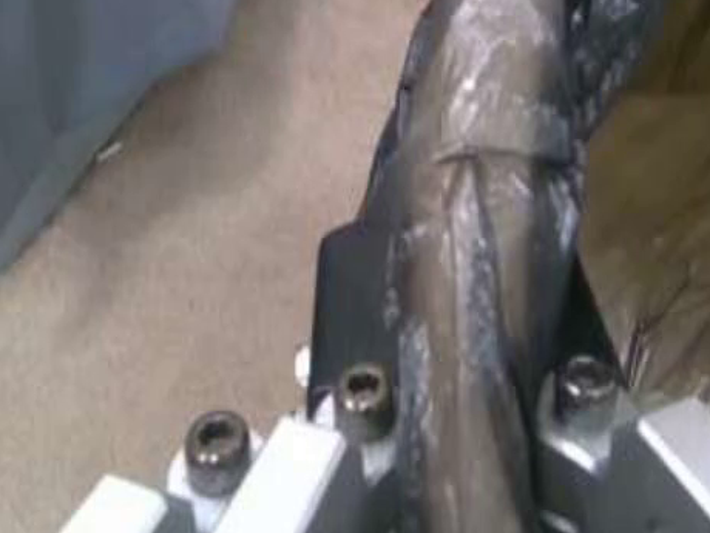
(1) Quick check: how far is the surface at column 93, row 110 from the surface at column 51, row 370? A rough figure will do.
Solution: roughly 14cm
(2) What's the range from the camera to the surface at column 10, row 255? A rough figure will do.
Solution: roughly 51cm
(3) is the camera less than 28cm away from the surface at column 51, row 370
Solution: no
